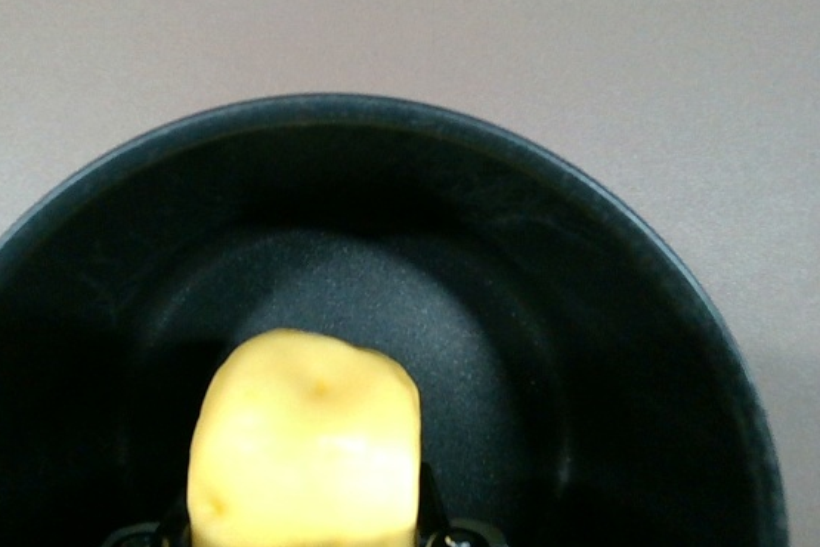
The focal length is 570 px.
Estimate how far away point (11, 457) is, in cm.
13.3
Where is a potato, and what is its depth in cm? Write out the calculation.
Location: (303, 487)
Opposite edges: (188, 482), (417, 482)
Size in the image = 417 − 188 = 229 px
Real size ≈ 5.0 cm
Distance from the camera = focal length × real size / size in the image = 570 × 5.0 / 229 = 12.4 cm
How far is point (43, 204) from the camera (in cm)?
10.5
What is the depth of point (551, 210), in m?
0.124
